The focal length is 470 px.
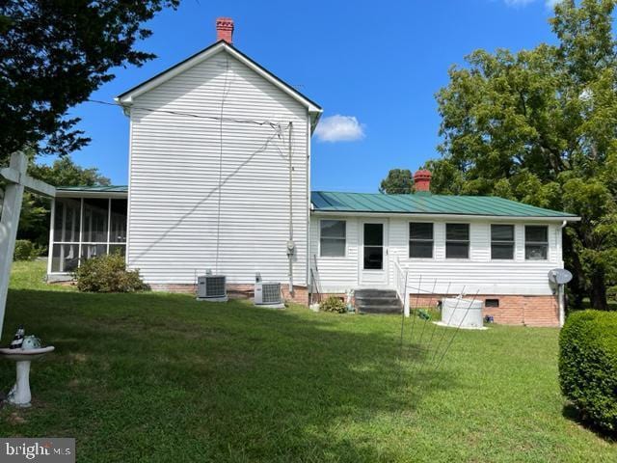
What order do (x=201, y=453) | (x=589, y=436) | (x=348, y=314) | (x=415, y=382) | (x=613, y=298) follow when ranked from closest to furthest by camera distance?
(x=201, y=453) → (x=589, y=436) → (x=415, y=382) → (x=348, y=314) → (x=613, y=298)

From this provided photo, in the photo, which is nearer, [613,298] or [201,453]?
[201,453]

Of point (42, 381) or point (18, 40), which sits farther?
point (18, 40)

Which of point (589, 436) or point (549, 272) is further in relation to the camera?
point (549, 272)

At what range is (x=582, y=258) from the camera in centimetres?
2084

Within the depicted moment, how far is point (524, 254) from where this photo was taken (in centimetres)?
1578

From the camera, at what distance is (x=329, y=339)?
8.69 m

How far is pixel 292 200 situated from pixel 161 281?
4761 mm

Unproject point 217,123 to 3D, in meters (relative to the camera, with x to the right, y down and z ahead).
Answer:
(-2.89, -3.41, 14.90)

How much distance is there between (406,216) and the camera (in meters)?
15.2

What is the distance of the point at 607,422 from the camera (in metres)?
4.36

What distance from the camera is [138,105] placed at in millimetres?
14539

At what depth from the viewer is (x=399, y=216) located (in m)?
15.2

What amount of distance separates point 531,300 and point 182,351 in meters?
12.9

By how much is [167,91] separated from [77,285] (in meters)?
6.49

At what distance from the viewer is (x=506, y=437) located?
4250mm

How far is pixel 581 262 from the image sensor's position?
71.4 ft

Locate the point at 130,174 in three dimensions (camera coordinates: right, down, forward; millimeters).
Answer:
(-5418, -1747, 14289)

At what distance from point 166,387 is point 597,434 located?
4358mm

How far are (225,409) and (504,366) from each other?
4.76 meters

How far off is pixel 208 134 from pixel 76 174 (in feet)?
120

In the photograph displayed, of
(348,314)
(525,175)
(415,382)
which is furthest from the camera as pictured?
(525,175)

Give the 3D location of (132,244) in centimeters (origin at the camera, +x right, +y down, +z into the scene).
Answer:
(-532, 39, 1420)
